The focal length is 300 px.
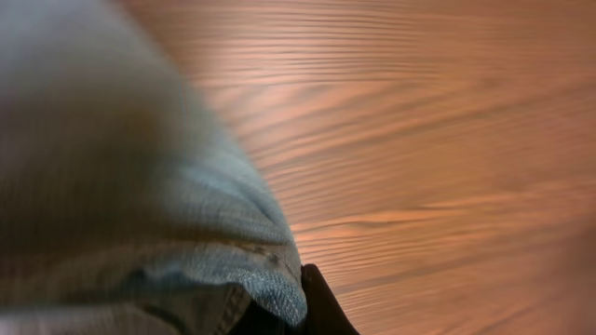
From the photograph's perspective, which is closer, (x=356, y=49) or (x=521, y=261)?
(x=356, y=49)

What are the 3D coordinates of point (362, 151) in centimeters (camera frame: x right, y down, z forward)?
(5.6, -1.6, 26.8)

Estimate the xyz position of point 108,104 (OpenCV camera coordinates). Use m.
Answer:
(-0.126, -0.042, 0.199)

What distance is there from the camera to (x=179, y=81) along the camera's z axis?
21.2 cm

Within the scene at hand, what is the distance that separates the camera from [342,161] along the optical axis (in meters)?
0.27

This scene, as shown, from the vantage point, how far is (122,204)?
0.699 ft

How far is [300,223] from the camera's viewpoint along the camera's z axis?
268mm

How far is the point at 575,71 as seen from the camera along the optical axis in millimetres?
319

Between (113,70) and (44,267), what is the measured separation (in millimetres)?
144

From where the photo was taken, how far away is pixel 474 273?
34.9 centimetres

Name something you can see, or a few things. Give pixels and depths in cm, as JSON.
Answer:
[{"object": "denim", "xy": [140, 205], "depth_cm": 21.7}]

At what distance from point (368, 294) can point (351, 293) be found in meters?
0.02

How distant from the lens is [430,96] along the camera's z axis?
27.5 centimetres

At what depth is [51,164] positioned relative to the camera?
0.20 m

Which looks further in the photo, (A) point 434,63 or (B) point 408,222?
(B) point 408,222

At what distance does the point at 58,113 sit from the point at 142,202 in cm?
7.7

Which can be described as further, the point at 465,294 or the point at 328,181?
the point at 465,294

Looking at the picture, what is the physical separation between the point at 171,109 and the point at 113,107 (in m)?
0.04
